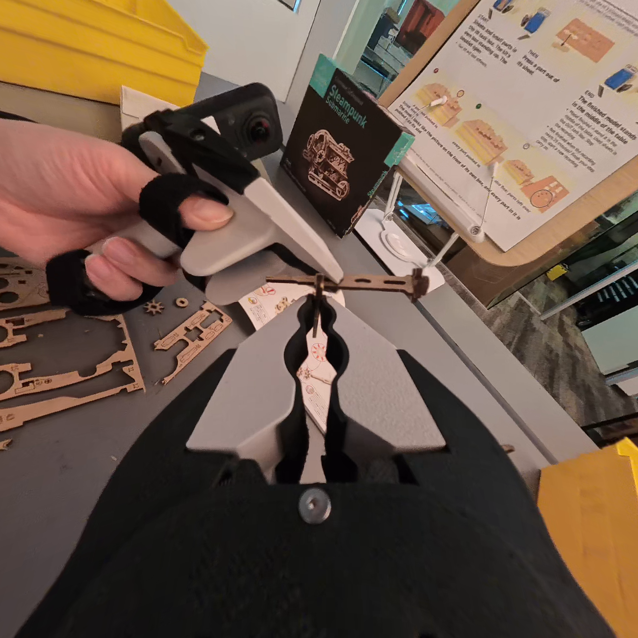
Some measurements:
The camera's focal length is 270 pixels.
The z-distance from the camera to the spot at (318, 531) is 5 centimeters.
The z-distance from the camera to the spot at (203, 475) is 6 centimeters.
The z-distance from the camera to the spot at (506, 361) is 50 centimeters.
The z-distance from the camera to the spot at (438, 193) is 38 centimeters.
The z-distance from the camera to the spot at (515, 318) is 285 centimeters.
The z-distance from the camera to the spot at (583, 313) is 410 centimeters.
